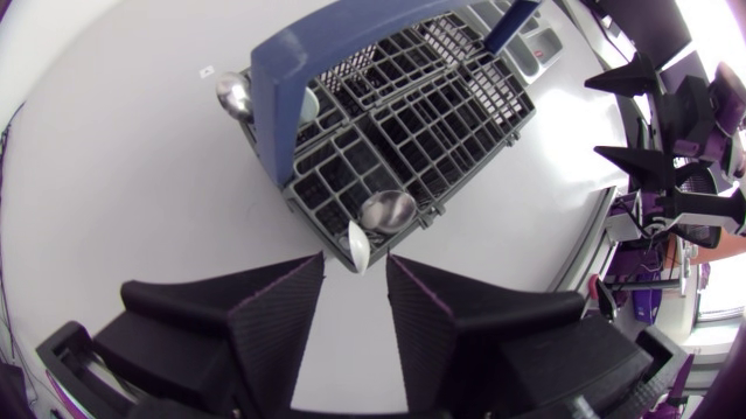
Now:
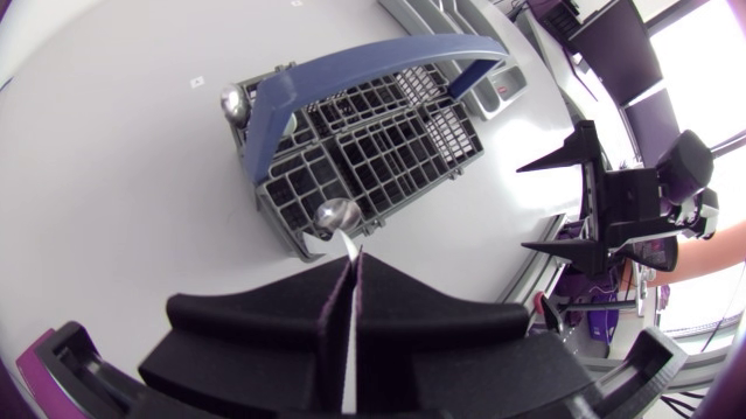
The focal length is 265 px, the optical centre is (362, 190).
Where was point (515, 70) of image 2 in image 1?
[549, 33]
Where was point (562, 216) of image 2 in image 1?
[612, 189]
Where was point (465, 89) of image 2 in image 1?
[501, 44]
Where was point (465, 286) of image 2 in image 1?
[520, 276]
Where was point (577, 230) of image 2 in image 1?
[630, 203]
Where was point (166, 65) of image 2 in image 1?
[173, 63]
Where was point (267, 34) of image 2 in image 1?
[277, 16]
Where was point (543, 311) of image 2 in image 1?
[597, 295]
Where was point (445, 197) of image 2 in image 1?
[491, 174]
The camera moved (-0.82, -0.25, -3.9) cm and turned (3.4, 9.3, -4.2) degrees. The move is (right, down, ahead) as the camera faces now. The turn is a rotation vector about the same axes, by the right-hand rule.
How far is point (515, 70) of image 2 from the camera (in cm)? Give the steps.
Same point in image 1: (549, 33)
Lens distortion: too large to triangulate
Estimated depth ≈ 53.8 cm
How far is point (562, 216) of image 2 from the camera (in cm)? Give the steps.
Same point in image 1: (612, 189)
Lens distortion: too large to triangulate
Estimated depth ≈ 45.2 cm
